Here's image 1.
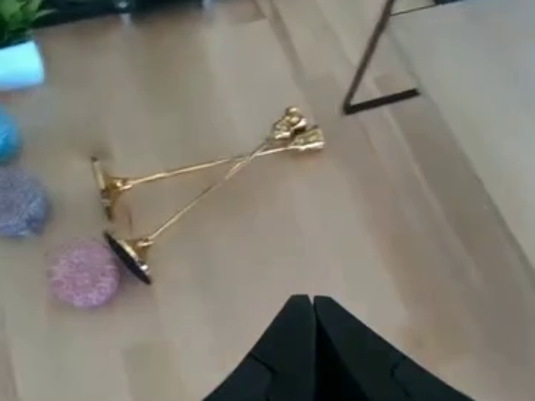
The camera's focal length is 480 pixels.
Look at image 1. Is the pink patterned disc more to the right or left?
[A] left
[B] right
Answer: A
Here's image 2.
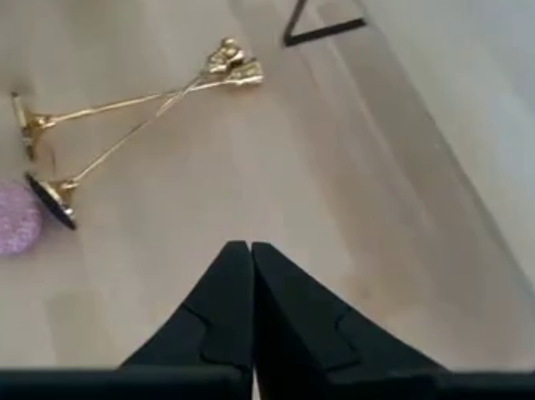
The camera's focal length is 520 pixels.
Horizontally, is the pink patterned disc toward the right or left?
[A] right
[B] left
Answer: B
